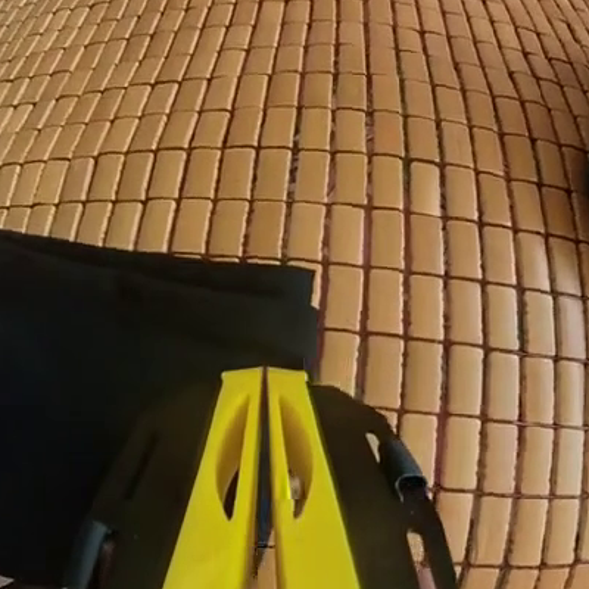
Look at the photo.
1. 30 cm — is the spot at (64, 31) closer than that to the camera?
no
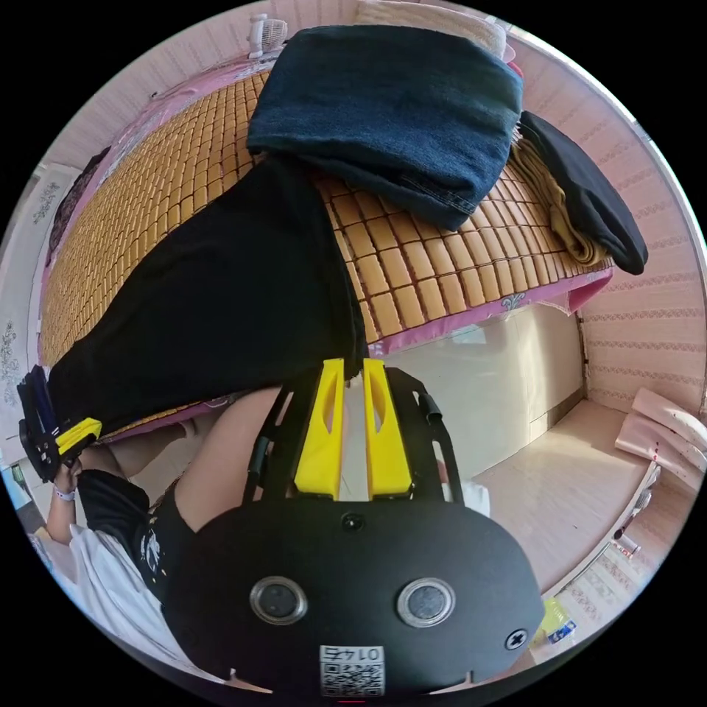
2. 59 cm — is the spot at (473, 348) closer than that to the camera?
no
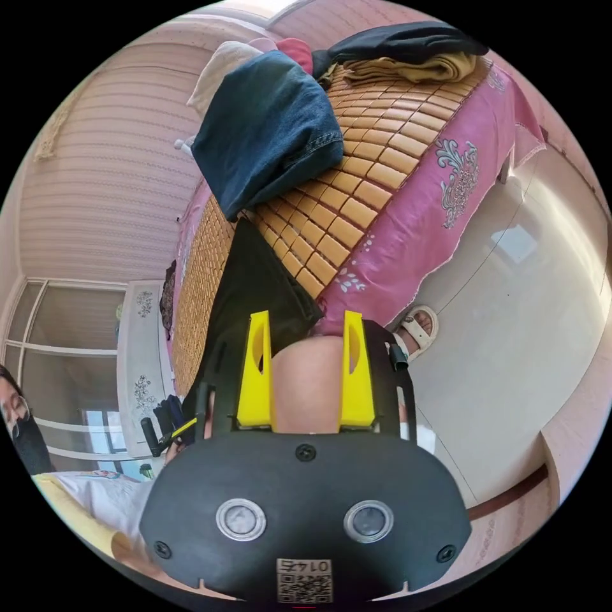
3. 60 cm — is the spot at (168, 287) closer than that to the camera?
no
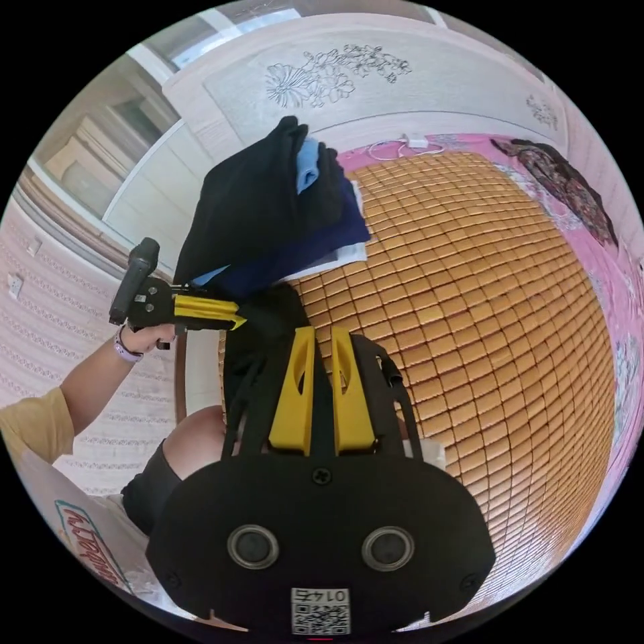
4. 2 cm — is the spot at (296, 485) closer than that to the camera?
no
